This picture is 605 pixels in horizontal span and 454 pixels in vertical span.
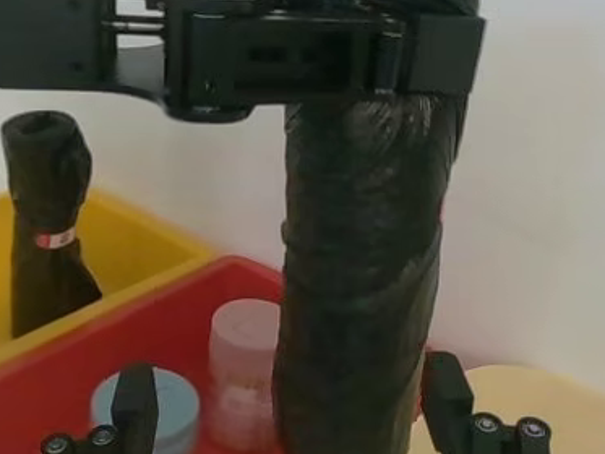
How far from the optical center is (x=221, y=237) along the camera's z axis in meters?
0.476

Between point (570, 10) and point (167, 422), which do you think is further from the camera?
point (570, 10)

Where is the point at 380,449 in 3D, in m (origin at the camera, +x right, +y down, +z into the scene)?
(0.025, 0.073, 0.210)

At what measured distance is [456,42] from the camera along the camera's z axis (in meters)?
0.156

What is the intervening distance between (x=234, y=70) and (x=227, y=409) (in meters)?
0.267

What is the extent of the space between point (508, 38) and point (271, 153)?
168 millimetres

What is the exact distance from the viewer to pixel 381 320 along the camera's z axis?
0.187 m

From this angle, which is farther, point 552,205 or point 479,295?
point 479,295

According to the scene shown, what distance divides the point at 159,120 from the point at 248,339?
205 mm

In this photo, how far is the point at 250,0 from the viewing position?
0.134 metres

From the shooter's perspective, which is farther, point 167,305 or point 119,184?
point 119,184

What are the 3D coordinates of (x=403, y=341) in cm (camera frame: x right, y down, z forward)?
(3.0, 3.4, 19.3)

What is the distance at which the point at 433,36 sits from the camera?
15.3cm

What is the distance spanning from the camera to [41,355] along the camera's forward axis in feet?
1.073

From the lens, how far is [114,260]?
49.5cm

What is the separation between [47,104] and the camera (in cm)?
53.2

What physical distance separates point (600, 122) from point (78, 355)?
0.298 meters

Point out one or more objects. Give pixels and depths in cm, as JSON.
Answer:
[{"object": "bag", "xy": [362, 289], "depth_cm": 18.2}]
